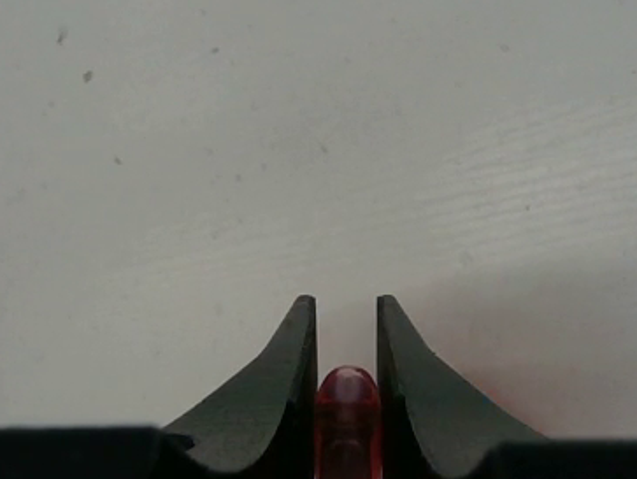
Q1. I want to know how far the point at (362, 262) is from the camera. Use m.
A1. 0.307

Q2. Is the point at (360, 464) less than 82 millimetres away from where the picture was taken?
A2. No.

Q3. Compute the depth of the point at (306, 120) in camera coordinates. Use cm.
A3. 31.7

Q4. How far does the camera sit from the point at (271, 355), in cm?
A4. 11.4

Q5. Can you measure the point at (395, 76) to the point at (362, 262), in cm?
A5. 8.4

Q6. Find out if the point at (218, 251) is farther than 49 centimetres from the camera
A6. No.

